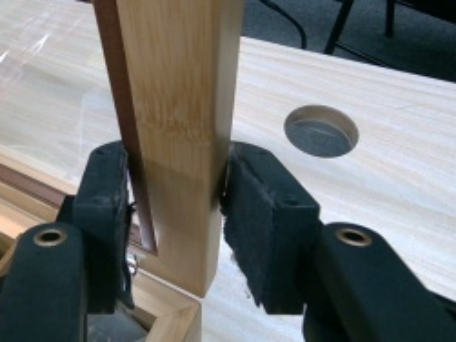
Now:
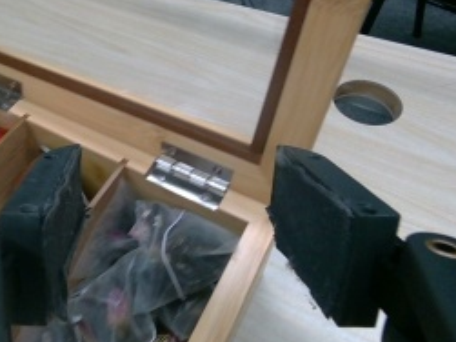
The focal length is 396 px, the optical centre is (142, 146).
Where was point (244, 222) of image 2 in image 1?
[153, 315]
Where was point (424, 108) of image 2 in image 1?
[381, 135]
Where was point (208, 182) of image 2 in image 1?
hidden
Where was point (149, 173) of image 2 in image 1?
hidden
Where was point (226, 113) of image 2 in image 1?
hidden
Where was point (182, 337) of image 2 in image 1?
out of view
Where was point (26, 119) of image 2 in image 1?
out of view
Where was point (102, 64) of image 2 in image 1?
[38, 97]
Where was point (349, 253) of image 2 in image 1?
on the gripper
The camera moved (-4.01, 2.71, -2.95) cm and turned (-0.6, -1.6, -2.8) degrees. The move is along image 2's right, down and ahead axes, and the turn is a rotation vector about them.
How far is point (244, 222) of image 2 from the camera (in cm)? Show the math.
Same point in image 1: (153, 315)
Lens distortion: small
With the camera's turn undone = (153, 315) rotated by (0.6, 1.6, 2.8) degrees = (156, 311)
Disparity in y = 311 - 222 = 89 px
Pixels from centre = 311 - 146 = 165 px
Depth = (focal length × move down - pixels from centre × move ahead) / disparity = (396 × 2.71 - 165 × (-2.95)) / 89 = (1073.16 - (-486.75)) / 89 = 1559.91 / 89 = 17.5 cm
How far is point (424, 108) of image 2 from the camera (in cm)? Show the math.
Same point in image 1: (381, 135)
Lens distortion: small
With the camera's turn undone = (381, 135) rotated by (0.6, 1.6, 2.8) degrees = (397, 143)
Disparity in y = 143 - 108 = 35 px
Pixels from centre = 143 - 146 = -3 px
Depth = (focal length × move down - pixels from centre × move ahead) / disparity = (396 × 2.71 - (-3) × (-2.95)) / 35 = (1073.16 - 8.85) / 35 = 1064.31 / 35 = 30.4 cm
